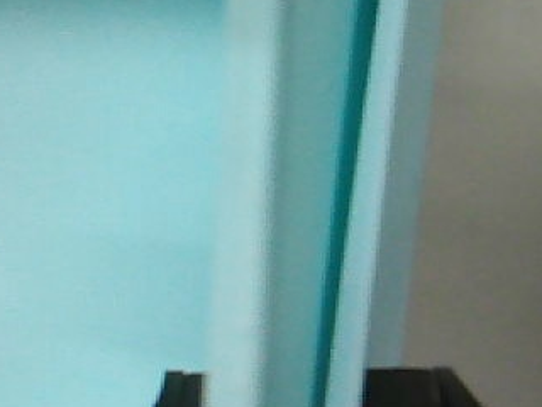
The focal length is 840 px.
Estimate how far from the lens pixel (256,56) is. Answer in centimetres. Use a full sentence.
The range from the camera to pixel (256,56) is 8 cm.
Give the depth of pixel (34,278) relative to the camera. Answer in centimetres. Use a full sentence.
In camera coordinates, pixel (34,278) has a depth of 20 cm.
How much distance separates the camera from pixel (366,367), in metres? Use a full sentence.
Pixel (366,367) appears at a camera distance of 0.11 m.
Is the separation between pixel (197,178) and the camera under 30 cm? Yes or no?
Yes
